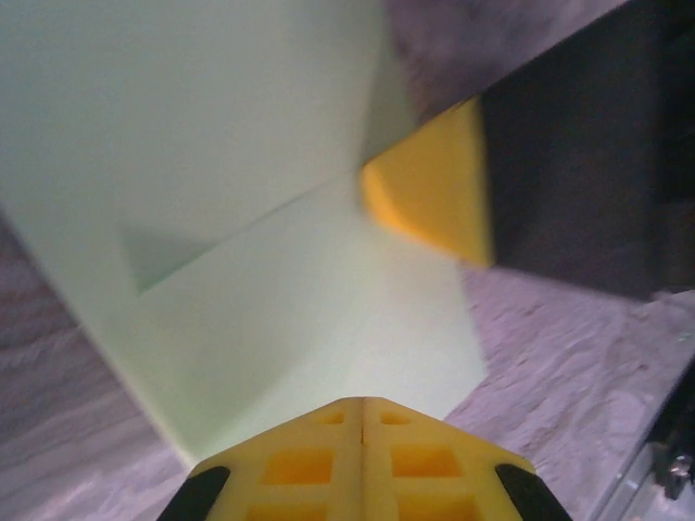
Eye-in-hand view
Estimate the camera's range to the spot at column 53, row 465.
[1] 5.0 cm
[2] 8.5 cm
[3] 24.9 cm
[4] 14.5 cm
2
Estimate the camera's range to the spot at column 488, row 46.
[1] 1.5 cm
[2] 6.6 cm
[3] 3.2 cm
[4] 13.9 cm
4
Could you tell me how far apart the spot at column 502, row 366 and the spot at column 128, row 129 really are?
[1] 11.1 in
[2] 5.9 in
2
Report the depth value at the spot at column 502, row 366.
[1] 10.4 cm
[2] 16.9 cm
2
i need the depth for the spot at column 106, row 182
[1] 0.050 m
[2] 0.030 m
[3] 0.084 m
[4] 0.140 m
3
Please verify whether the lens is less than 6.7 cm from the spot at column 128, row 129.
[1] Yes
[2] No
2
